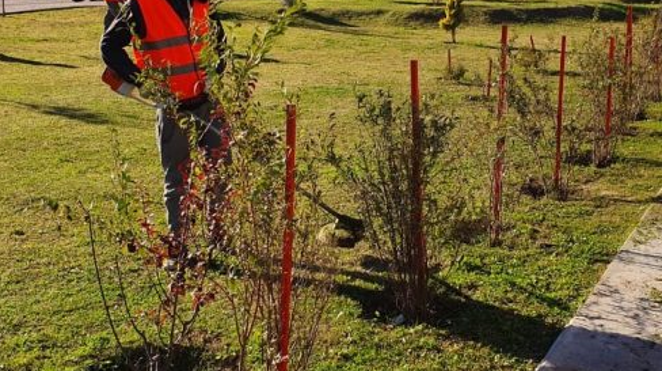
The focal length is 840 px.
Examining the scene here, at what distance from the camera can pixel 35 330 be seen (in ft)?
13.4

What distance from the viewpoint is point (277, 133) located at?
107 inches

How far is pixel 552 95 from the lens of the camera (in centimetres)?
1013

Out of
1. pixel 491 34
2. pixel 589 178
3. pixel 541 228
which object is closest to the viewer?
pixel 541 228

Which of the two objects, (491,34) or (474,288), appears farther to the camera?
(491,34)

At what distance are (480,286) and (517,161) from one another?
2958mm

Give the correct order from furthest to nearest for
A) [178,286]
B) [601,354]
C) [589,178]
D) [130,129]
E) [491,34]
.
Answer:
[491,34]
[130,129]
[589,178]
[601,354]
[178,286]

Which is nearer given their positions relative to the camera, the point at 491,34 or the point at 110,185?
the point at 110,185

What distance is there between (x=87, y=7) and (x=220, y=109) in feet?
71.6

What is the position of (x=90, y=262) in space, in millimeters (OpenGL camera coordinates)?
(-1395, -447, -4950)

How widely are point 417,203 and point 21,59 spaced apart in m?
12.6

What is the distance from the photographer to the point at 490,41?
17619mm

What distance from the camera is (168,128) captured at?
442cm

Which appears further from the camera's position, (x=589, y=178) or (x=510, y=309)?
(x=589, y=178)

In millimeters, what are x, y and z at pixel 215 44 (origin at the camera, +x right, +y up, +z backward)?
(-371, 453, -2694)

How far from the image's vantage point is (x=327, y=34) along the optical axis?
18759 millimetres

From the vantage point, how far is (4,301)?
442 cm

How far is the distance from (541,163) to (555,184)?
0.48 metres

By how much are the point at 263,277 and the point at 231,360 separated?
1066 millimetres

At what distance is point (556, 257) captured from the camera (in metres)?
4.90

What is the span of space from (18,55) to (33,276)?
11.8 m

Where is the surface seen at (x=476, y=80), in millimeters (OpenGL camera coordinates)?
(1991, 1425, -11311)

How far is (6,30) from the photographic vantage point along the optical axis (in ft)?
62.0
